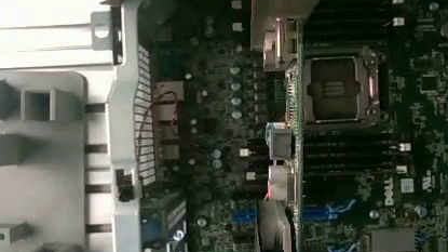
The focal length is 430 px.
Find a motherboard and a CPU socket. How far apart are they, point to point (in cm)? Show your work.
Motherboard: at (384, 91), depth ≈ 40.2 cm
CPU socket: at (339, 81), depth ≈ 39.9 cm
Gap across the image ≈ 4.5 cm
Depth gap = 40.2 - 39.9 = 0.3 cm
Distance = √(gap across the image² + depth gap²) = √(4.5² + 0.3²) = 4.5 cm
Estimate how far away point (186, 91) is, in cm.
39.8
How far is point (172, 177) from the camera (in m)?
0.390
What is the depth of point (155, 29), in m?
0.343
